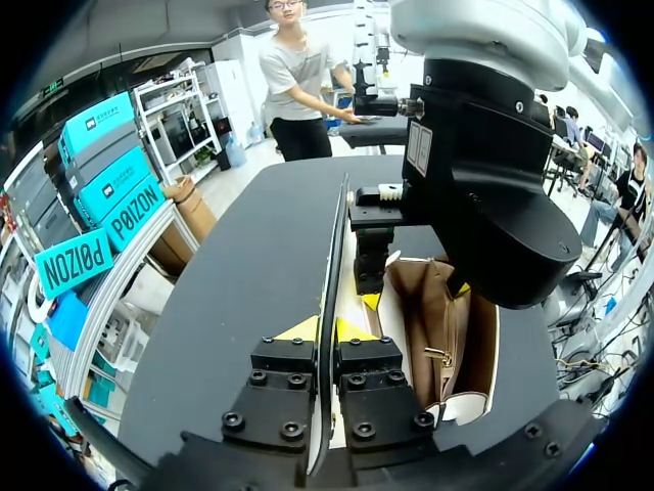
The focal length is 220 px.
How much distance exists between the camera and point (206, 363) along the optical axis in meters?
0.25

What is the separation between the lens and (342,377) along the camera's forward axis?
7.1 centimetres

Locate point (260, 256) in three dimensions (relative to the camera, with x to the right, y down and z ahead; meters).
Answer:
(-0.127, 0.024, 0.401)

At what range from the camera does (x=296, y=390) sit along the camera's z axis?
0.07 meters

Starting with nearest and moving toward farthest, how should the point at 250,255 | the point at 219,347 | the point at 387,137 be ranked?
the point at 219,347, the point at 250,255, the point at 387,137

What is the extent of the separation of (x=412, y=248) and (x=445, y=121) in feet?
0.98

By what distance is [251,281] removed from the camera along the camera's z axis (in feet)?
1.18

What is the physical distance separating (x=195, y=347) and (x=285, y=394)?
0.31 m

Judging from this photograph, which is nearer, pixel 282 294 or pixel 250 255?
pixel 282 294

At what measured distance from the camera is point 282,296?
0.33m

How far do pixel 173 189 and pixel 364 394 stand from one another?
108.7 cm

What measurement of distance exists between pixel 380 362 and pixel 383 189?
0.344 ft

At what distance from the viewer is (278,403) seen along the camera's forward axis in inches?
2.27

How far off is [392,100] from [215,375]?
35.7 cm

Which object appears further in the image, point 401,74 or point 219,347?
point 401,74

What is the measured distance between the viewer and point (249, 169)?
125.06 inches

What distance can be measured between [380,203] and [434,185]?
0.04m

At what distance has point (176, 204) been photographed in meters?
0.83

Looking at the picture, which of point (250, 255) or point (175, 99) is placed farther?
point (175, 99)

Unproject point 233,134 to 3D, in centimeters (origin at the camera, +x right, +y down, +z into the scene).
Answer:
(-173.5, -203.3, 340.4)

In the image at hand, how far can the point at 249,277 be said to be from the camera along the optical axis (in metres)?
0.37

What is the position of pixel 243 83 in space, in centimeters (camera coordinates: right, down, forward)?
(-179.1, -346.3, 348.0)

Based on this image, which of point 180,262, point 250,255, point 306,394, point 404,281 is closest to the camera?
point 306,394
